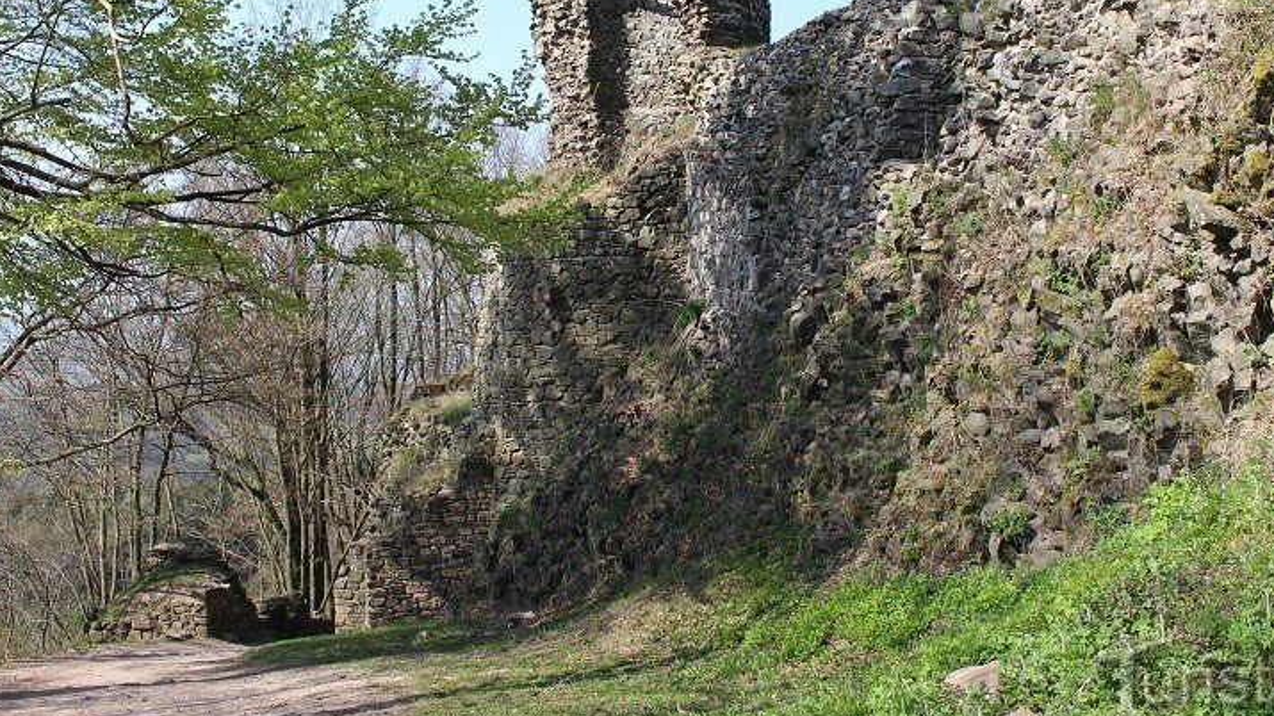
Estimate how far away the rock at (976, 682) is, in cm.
578.5
